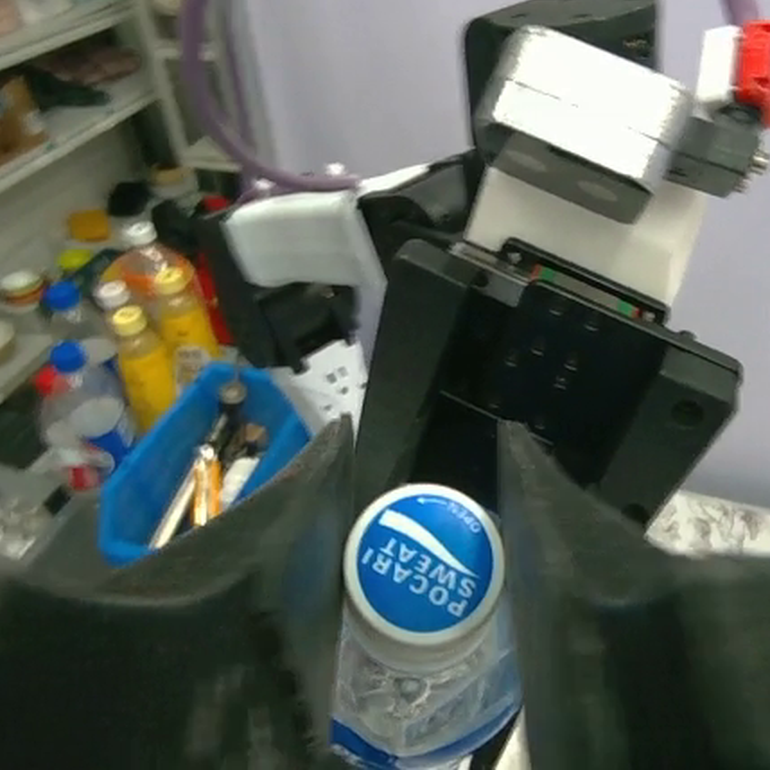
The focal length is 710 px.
Estimate the blue Pocari Sweat label @ [426, 559]'s real width, not how big it looks in the image. Report lengths in centimetres. Just the number. -> 2.3
In this picture, how far from the camera is the blue Pocari Sweat label @ [426, 559]? Report lengths in centimetres. Just the number. -> 12.3
